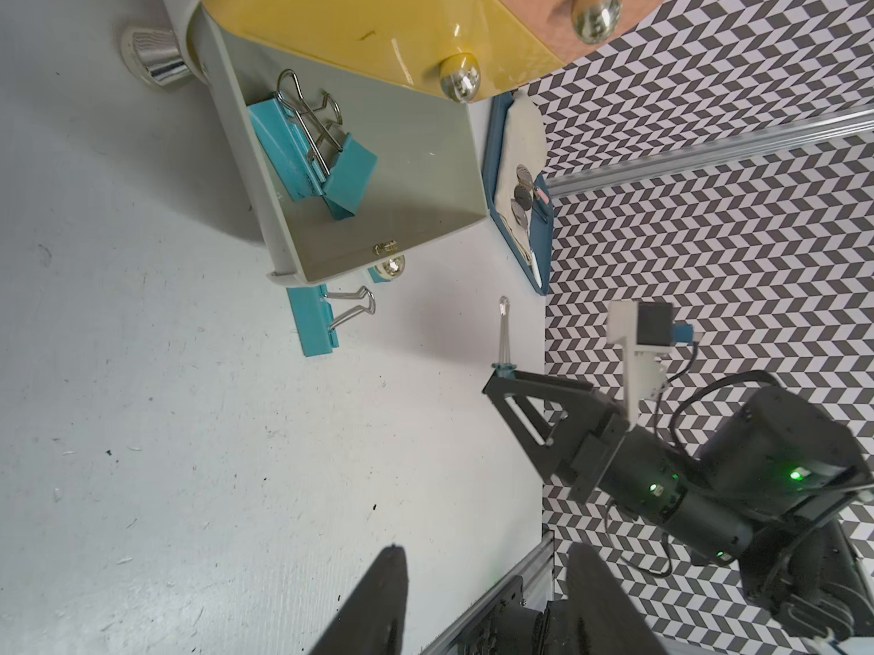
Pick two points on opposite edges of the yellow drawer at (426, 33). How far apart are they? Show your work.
Actual span ≈ 14.2 cm
Endpoints: (233, 33), (531, 33)
Apparent span = 531 - 233 = 298 px
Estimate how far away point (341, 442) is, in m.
0.313
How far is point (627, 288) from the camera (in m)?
0.829
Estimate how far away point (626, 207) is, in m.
0.847
